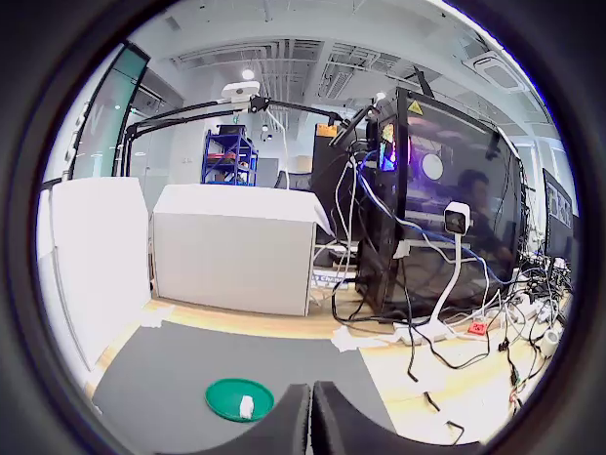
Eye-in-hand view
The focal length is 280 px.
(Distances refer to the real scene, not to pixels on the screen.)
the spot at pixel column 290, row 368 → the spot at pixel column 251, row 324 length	15.2 cm
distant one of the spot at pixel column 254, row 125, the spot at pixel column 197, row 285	the spot at pixel column 254, row 125
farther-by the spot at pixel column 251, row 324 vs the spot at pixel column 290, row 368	12.9 cm
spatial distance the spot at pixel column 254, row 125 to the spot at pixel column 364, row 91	212.2 cm
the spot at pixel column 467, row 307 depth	53.2 cm
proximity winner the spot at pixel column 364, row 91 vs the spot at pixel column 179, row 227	the spot at pixel column 179, row 227
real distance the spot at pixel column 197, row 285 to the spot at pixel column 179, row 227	12.3 cm
